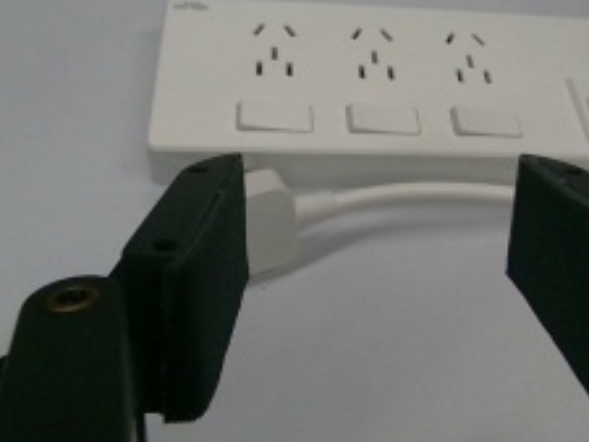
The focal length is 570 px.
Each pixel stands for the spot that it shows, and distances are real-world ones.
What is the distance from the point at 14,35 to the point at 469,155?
210 millimetres

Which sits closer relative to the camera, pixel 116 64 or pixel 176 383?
pixel 176 383

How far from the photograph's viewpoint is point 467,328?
8.08 inches

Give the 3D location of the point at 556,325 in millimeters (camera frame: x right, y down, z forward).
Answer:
(44, 18, 93)

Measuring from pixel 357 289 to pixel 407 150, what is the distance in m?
0.057

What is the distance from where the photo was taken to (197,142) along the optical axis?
21.4 cm

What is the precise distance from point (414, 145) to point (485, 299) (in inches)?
2.56

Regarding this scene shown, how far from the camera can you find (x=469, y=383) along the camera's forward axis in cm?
19.6

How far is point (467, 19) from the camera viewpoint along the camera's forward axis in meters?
0.256

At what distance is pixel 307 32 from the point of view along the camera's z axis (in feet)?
0.810

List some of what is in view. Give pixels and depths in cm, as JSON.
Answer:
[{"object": "plug", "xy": [268, 223], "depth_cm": 19.8}, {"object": "strip", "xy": [383, 85], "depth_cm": 23.3}]

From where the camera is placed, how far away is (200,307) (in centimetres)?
7.9

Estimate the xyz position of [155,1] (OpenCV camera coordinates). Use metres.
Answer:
(-0.068, -0.109, 0.281)

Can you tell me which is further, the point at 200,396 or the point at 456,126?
the point at 456,126

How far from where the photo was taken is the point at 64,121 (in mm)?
243

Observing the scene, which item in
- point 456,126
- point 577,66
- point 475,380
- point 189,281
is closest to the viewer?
point 189,281

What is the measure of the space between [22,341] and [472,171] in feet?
0.630

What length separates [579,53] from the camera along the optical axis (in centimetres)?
24.9
